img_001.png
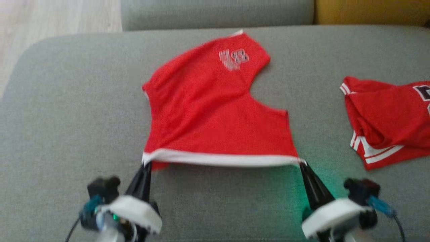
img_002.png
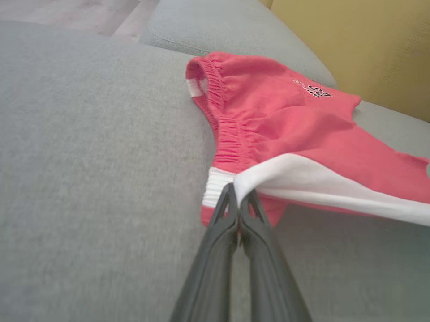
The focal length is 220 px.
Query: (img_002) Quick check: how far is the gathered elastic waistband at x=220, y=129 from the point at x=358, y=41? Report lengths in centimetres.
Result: 69.2
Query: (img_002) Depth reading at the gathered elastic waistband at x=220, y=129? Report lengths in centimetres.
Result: 18.5
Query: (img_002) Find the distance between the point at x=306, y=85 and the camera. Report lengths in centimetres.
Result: 32.8
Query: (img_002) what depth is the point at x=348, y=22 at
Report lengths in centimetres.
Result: 66.8
